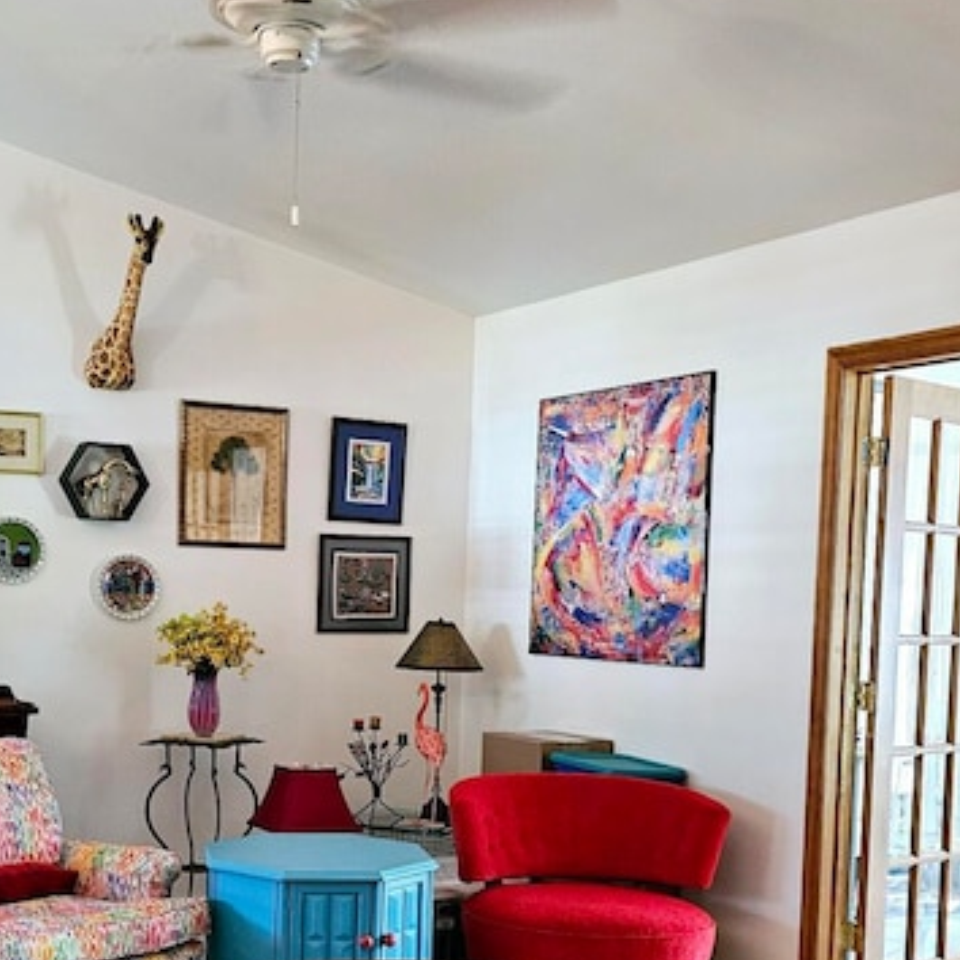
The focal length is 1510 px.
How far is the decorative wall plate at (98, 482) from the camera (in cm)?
574.6
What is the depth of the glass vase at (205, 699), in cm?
567.2
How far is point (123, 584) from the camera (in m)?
5.86
